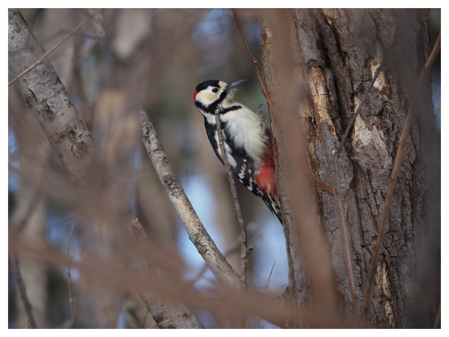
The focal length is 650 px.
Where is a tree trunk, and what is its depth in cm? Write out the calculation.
Location: (328, 104)
Opposite edges: (339, 9), (373, 326)
Apparent size = √((373 − 339)² + (326 − 9)²) = 319 px
Real size ≈ 36.1 cm
Depth = focal length × real size / apparent size = 650 × 36.1 / 319 = 73.6 cm
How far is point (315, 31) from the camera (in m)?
0.750
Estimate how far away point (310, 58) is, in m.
0.744
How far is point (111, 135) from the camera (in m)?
0.533
